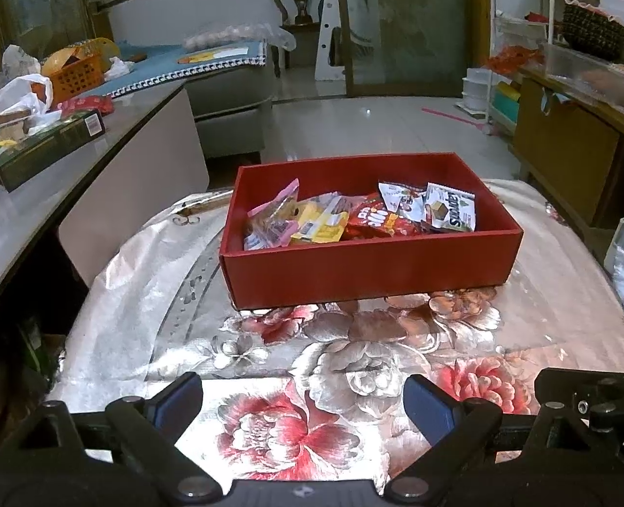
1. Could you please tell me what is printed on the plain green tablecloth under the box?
The tablecloth isn't plain green; it is a pale, silvery cloth with large flowers on it.
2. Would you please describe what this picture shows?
A gripper faces a table with a floral cover, on which an open box holds several small packets, with a cluttered room behind it.
3. whether the spot at (x=153, y=359) is farther from the viewer than the flowered cloth at pixel (x=290, y=424)
(Y/N)
Y.
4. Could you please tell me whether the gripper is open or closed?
It is open.
5. nearer the camera? the red box at pixel (x=373, y=268) or the spot at (x=155, y=76)
The red box at pixel (x=373, y=268).
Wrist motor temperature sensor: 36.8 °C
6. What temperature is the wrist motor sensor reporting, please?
36.8 °C
